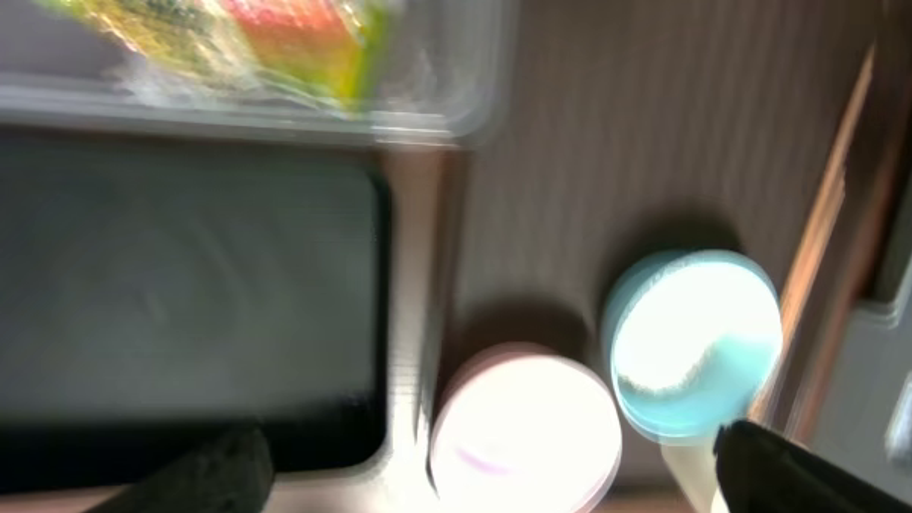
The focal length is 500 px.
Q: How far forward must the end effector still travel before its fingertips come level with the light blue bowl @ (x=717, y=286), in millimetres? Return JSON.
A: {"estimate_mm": 227}
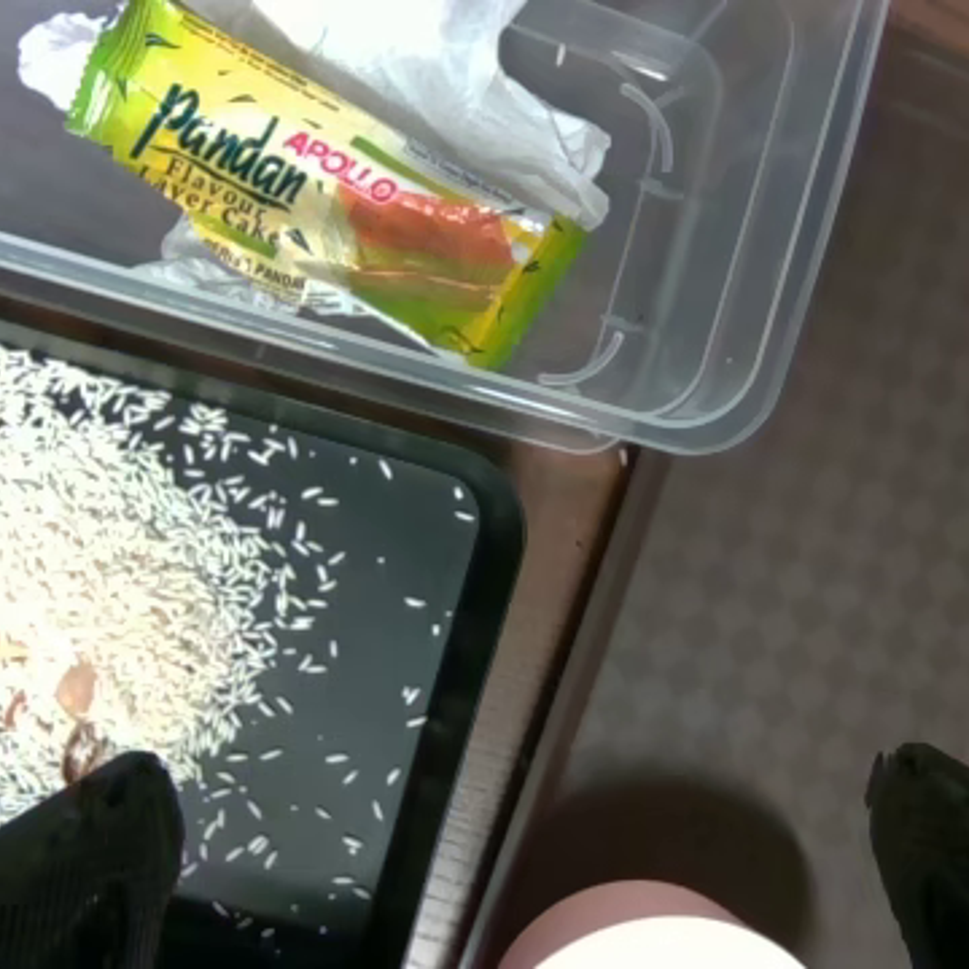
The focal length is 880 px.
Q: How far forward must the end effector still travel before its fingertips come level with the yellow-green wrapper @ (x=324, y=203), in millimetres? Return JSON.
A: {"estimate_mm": 186}
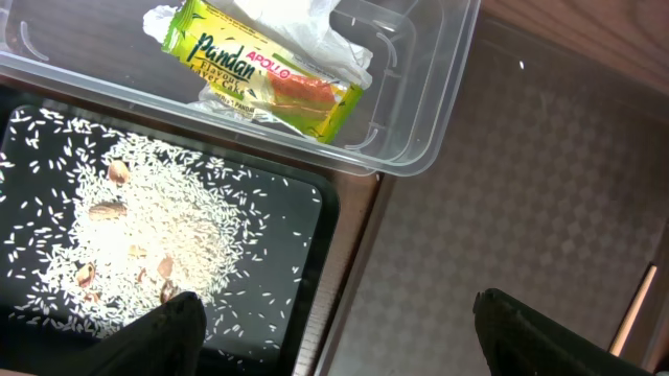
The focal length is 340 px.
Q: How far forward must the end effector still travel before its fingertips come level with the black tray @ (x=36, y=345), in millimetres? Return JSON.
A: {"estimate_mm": 114}
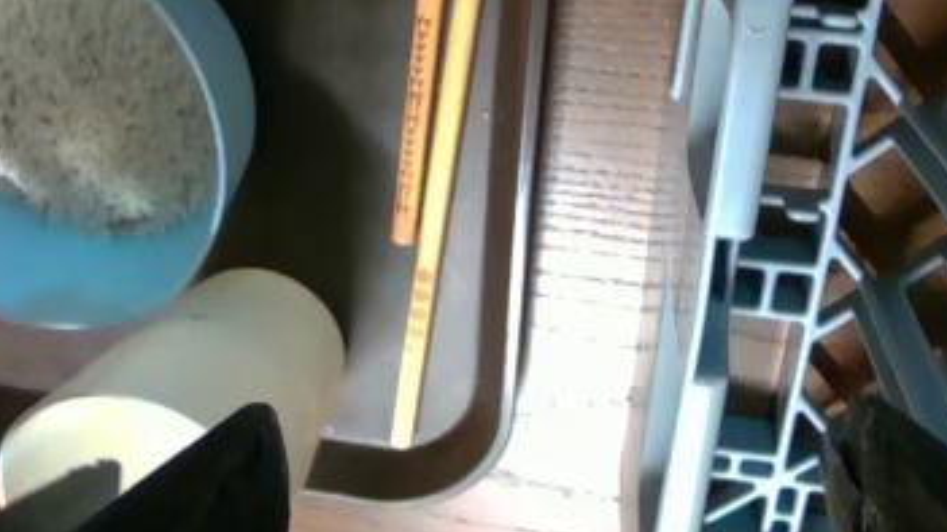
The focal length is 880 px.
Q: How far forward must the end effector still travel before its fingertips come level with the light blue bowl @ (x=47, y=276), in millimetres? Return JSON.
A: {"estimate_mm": 151}
